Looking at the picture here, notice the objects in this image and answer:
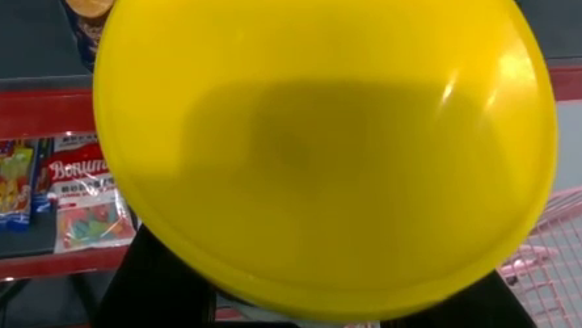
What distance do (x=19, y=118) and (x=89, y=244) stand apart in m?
0.401

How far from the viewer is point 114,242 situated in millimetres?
682

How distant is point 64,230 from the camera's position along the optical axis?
2.197 feet

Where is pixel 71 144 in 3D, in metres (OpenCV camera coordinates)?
(-0.373, -0.031, 0.710)

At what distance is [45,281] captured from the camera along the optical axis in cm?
100.5

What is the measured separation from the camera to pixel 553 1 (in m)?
0.467

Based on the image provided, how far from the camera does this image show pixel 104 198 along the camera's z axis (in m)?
0.687

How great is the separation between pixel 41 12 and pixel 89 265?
1.535ft

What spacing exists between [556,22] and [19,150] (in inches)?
30.10

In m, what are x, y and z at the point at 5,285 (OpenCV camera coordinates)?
(-0.652, 0.279, 0.961)

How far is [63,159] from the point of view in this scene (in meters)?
0.690

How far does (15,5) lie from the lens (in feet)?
1.147

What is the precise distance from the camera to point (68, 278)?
39.98 inches

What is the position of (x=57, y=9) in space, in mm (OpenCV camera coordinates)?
(-202, -133, 353)

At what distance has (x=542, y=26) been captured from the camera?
1.469 feet

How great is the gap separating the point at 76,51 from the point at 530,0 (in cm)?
44.5
